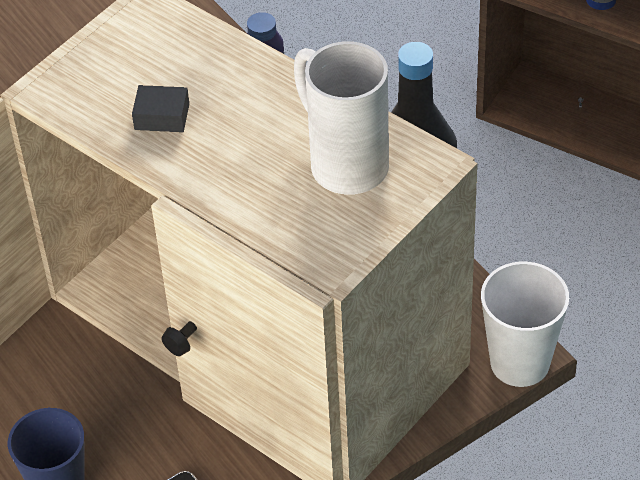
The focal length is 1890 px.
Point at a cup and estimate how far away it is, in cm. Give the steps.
Location: (523, 307)
Opposite edges: (525, 262), (525, 386)
Size in the image = 386 - 262 = 124 px
True size ~ 12.0 cm
Distance from the camera = focal length * true size / size in the image = 1890 * 12.0 / 124 = 182.9 cm
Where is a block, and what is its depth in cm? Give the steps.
Location: (160, 108)
Opposite edges: (133, 107), (187, 110)
Size in the image = sqrt((187 - 133)**2 + (110 - 107)**2) = 54 px
True size ~ 4.6 cm
Distance from the camera = focal length * true size / size in the image = 1890 * 4.6 / 54 = 161.0 cm
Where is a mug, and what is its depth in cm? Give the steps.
Location: (345, 122)
Opposite edges: (335, 43), (362, 192)
Size in the image = sqrt((362 - 335)**2 + (192 - 43)**2) = 151 px
True size ~ 12.7 cm
Distance from the camera = focal length * true size / size in the image = 1890 * 12.7 / 151 = 159.0 cm
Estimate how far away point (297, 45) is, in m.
3.404
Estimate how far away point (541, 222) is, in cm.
311.5
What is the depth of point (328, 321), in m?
1.500
